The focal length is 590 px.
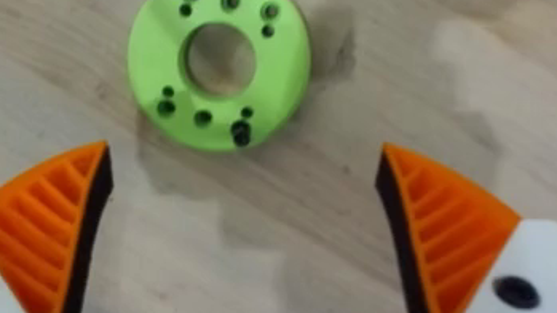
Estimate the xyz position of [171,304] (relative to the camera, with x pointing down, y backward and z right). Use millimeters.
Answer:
(74, -293, -54)

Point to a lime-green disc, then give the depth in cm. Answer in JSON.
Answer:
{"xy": [222, 56], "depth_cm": 25.3}

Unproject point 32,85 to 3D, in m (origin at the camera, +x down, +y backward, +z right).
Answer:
(-0.032, -0.254, -0.110)

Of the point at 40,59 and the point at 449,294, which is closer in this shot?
the point at 449,294

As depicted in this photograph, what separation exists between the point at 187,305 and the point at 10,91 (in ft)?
0.44

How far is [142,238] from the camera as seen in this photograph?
28.0 centimetres

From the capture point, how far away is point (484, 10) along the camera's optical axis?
26.8cm

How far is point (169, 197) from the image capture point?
0.901ft

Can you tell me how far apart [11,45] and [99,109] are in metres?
0.05

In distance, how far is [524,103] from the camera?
284 mm

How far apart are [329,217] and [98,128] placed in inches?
4.63

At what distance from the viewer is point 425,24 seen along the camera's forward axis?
267mm

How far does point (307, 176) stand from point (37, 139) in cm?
12.6

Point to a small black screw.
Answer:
[240, 134]

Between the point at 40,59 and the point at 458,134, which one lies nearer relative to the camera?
the point at 40,59

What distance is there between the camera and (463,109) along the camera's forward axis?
0.924 feet

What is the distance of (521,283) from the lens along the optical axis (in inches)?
4.54

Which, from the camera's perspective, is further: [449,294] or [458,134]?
[458,134]

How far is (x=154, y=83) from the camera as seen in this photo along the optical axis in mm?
241
